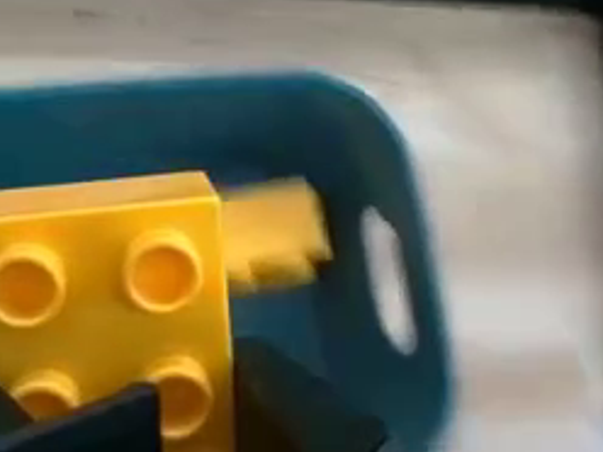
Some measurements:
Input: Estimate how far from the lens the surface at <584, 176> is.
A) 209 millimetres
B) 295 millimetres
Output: B
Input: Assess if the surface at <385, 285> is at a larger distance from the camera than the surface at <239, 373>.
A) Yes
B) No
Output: A
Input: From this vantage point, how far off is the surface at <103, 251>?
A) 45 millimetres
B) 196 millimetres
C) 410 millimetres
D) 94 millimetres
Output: D
